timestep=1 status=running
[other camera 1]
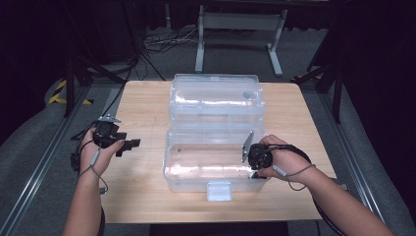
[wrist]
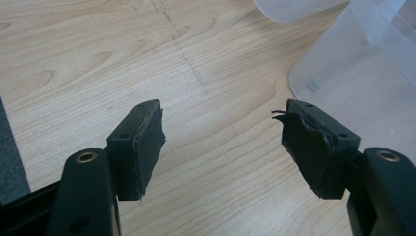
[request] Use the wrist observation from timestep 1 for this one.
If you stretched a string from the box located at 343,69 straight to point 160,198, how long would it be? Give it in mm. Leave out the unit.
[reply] 169
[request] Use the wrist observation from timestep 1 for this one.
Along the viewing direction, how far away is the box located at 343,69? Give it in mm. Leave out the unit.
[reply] 158
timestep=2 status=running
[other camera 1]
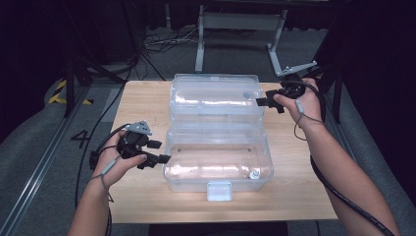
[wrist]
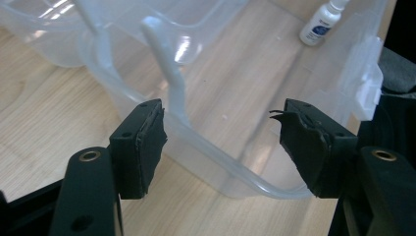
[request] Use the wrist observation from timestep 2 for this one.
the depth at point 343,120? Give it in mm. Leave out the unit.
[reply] 148
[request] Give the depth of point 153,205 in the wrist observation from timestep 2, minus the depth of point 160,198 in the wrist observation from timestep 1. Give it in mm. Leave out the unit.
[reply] 37
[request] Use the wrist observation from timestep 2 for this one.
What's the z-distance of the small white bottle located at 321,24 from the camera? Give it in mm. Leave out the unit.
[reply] 287
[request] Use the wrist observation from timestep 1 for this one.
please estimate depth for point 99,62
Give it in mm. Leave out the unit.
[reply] 193
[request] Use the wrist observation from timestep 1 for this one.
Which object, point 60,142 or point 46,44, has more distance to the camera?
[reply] point 46,44
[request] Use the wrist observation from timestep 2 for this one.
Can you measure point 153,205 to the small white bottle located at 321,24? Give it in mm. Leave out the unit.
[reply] 306
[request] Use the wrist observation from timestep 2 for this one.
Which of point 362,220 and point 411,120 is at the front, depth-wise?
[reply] point 362,220
